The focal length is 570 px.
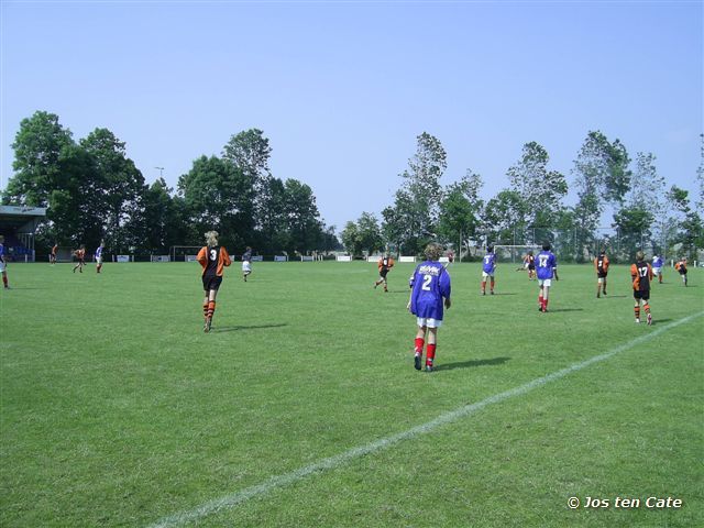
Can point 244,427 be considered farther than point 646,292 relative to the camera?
No

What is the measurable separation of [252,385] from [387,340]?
4279mm

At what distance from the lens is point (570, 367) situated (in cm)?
892

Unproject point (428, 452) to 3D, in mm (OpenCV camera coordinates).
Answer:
(707, 1744, 5230)

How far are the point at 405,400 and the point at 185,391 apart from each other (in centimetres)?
288

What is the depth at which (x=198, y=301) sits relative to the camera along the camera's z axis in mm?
18875

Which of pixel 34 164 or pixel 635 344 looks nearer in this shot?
pixel 635 344

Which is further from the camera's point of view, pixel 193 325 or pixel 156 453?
pixel 193 325

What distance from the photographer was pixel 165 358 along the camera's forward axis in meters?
9.50

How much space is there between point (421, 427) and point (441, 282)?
3.37 meters

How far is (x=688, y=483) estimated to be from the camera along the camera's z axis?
463 cm

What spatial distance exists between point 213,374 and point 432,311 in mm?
3468

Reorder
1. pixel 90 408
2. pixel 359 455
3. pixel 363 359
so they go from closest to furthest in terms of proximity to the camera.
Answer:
1. pixel 359 455
2. pixel 90 408
3. pixel 363 359

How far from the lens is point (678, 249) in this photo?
67875mm

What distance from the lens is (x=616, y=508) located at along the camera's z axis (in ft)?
13.9

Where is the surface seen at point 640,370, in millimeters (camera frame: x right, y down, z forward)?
(4510, 1658, 8836)

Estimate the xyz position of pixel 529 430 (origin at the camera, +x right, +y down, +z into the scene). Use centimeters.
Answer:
(184, 173, 587)

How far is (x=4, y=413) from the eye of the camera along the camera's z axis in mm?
6441

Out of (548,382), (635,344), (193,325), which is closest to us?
(548,382)

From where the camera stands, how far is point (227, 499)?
430 cm

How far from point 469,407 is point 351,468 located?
231 cm

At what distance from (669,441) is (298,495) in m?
3.75

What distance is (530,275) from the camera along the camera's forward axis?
113ft
